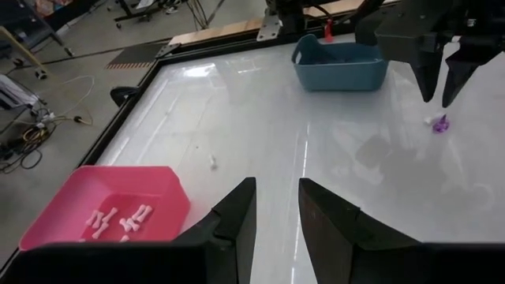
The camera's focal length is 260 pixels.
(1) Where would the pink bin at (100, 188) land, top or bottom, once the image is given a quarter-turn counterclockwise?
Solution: bottom
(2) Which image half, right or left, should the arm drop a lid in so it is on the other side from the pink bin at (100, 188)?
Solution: right
